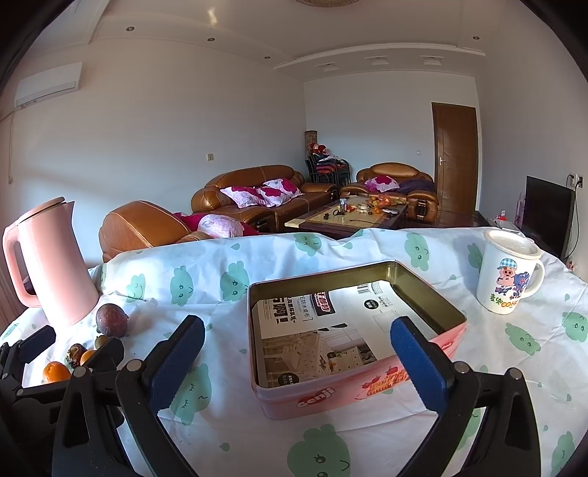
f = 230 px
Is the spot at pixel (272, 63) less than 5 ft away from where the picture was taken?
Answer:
Nope
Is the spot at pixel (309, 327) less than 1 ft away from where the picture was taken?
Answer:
Yep
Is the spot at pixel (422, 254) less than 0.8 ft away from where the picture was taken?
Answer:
Nope
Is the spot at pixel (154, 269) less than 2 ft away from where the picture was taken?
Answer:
Yep
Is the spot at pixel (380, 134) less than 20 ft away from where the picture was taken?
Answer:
Yep
